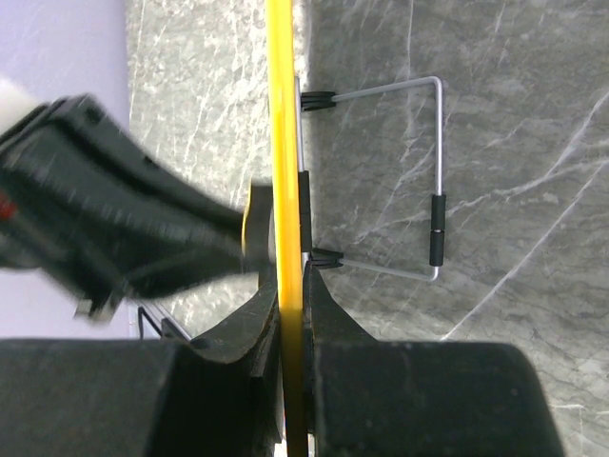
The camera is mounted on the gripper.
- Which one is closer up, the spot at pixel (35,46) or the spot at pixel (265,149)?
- The spot at pixel (265,149)
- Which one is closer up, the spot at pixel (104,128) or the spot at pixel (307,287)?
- The spot at pixel (307,287)
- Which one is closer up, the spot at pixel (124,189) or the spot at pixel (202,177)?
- The spot at pixel (124,189)
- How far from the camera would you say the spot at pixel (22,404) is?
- 30 mm
